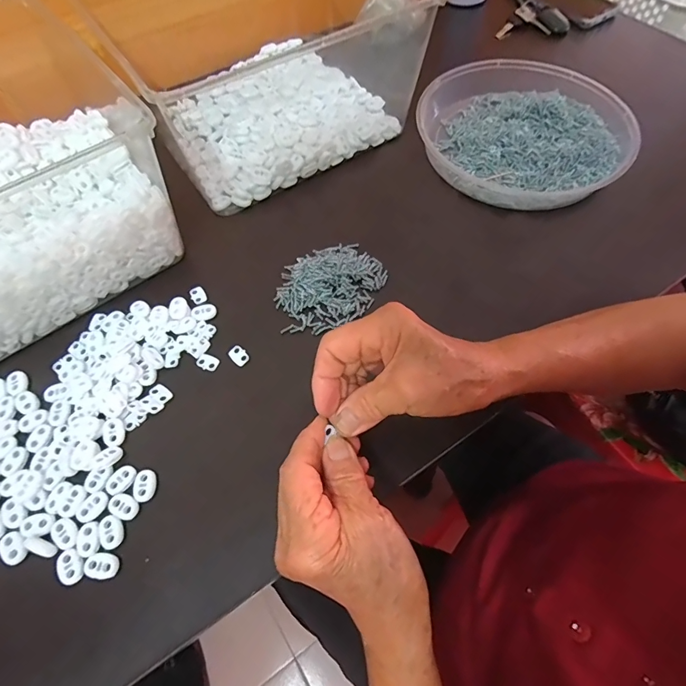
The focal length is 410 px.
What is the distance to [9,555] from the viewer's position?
11.03 inches

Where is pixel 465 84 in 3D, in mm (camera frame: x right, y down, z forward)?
(158, -333, 526)

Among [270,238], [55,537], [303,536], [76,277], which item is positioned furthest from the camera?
[270,238]

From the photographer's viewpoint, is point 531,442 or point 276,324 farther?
point 531,442

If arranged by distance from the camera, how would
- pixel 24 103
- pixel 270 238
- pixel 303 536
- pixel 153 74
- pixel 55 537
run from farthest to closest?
pixel 153 74, pixel 24 103, pixel 270 238, pixel 55 537, pixel 303 536

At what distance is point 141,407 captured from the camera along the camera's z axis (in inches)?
13.14

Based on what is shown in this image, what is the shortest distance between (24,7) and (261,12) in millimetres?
286

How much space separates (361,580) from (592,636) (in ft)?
0.48

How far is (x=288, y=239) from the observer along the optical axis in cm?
43.0

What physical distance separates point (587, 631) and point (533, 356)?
0.534 ft

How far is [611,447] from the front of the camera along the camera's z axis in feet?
2.06

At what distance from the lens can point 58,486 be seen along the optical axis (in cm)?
30.3

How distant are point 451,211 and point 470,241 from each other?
0.141 feet

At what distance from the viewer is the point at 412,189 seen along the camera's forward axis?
1.507 ft

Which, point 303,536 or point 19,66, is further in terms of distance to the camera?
point 19,66

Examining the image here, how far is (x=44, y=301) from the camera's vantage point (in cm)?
34.2

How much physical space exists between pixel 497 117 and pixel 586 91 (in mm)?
105

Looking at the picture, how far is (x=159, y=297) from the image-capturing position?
38.6 centimetres

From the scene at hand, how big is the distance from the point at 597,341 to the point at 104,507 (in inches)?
14.28

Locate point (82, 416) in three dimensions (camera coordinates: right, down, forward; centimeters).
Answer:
(-20.7, 5.8, 32.5)

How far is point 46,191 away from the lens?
39.2cm

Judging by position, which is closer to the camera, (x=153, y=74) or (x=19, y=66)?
(x=19, y=66)

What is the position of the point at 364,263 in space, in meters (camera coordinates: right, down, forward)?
(0.021, -0.078, 0.398)
